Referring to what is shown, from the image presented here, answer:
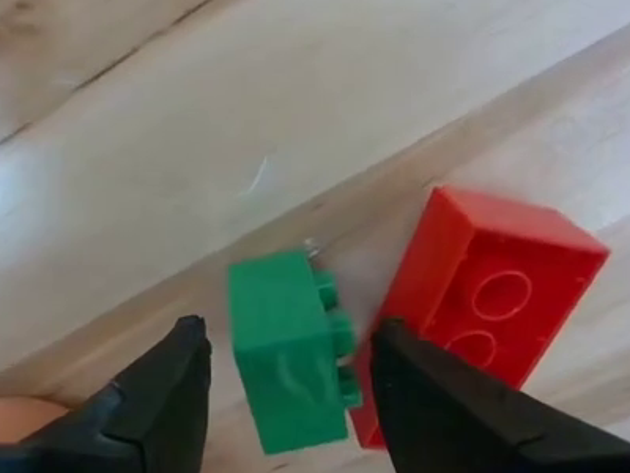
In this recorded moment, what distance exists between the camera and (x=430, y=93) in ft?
0.363

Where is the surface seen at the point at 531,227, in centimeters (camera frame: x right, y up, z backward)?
(4.3, 0.2, -10.9)

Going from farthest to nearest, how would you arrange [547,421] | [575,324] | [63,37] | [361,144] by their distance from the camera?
[575,324] > [361,144] > [63,37] > [547,421]

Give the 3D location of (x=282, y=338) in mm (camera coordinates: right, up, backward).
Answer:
(-6, -19, -93)

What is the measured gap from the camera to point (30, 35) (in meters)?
0.089

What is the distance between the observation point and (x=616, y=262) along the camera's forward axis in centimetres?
14.3

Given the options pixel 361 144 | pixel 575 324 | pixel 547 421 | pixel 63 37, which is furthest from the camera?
pixel 575 324

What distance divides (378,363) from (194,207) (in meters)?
0.052

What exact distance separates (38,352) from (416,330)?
0.094 m

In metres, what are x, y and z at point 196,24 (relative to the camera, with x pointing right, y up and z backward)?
(-0.023, 0.040, -0.095)

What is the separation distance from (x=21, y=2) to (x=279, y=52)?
1.90 inches

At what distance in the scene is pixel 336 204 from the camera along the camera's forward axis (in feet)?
0.391

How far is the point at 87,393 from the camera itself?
0.133 metres

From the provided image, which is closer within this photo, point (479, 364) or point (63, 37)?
point (63, 37)

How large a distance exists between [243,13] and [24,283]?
79mm

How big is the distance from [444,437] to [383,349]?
24 millimetres

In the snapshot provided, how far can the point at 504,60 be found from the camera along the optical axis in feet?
0.363

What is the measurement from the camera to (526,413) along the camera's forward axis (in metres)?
0.069

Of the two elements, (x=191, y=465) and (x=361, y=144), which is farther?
(x=361, y=144)

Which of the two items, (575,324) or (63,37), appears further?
(575,324)

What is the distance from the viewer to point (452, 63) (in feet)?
0.357

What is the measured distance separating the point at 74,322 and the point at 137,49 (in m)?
0.069

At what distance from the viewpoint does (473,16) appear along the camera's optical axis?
10.5 cm
